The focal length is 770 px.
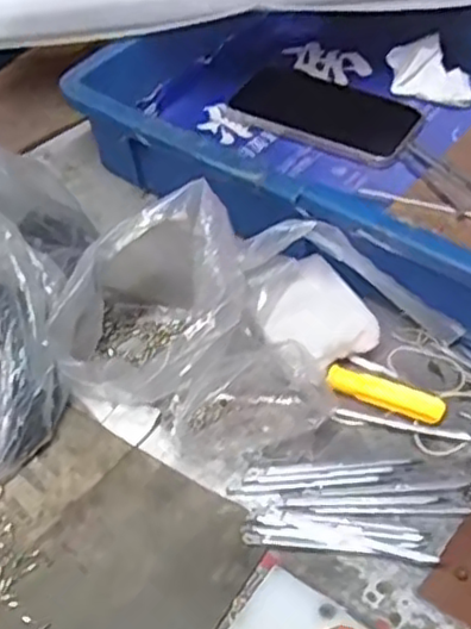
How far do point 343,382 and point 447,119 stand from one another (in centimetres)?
27.0

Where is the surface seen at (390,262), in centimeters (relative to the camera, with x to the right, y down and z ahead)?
(9.1, -2.9, 46.1)

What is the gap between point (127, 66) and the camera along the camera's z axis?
64.6 cm

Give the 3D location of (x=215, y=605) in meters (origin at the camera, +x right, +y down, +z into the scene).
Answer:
(-0.010, 0.148, 0.377)

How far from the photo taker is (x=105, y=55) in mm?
566

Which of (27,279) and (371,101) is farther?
(371,101)

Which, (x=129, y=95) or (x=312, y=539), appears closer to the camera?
(x=312, y=539)

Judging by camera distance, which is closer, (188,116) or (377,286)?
(377,286)

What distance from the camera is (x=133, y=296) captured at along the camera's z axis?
1.707ft

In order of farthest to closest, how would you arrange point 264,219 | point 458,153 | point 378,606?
point 458,153 > point 264,219 > point 378,606

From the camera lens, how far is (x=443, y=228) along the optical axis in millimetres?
541

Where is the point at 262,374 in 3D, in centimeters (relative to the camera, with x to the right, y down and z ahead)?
(1.6, 3.6, 45.7)

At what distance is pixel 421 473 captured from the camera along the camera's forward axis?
424mm

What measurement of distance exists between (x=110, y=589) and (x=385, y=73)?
18.68 inches

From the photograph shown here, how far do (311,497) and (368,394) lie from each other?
0.074 metres

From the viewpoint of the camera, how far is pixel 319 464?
424 millimetres

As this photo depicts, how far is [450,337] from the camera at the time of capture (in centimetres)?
47.3

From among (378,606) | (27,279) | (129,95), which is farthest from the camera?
(129,95)

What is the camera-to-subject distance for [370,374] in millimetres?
463

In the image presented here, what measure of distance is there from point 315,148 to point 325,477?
0.937ft

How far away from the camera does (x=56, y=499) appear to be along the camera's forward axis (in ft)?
1.368

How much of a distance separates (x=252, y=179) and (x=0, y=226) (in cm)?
15.2

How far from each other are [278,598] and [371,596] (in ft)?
0.155
